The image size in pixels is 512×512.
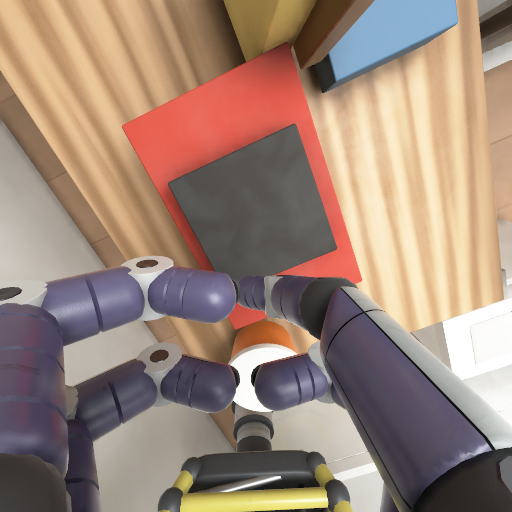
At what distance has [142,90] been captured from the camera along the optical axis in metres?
0.29

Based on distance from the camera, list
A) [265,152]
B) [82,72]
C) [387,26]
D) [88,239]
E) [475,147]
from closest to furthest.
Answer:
[265,152] → [387,26] → [82,72] → [475,147] → [88,239]

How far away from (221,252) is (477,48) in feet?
1.19

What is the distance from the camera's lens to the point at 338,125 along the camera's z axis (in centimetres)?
31.0

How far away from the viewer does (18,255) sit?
846mm

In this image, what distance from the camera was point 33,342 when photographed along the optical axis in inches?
3.03

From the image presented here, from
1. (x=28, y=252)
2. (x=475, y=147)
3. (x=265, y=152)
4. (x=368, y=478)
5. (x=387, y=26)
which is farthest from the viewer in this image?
(x=368, y=478)

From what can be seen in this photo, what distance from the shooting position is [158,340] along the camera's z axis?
1.38m

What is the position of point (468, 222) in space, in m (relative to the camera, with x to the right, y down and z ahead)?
(0.296, -0.047, 0.358)

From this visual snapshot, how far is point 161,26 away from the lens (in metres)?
0.27

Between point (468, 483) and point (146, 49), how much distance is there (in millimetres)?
385

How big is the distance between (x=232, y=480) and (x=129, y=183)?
0.66 metres

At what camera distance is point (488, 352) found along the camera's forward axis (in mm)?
900

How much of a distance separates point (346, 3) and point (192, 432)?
65.27 inches

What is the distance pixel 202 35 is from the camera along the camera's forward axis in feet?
0.90

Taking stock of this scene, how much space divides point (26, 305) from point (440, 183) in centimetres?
42.3

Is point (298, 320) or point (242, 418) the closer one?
point (298, 320)

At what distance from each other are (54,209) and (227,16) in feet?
3.71

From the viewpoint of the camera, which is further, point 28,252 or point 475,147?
point 28,252

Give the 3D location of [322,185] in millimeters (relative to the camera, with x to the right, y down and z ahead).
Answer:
(65, -69, 252)

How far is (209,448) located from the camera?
4.727ft

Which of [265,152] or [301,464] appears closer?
[265,152]

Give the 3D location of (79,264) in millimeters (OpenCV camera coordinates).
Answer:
(-737, 35, 1075)
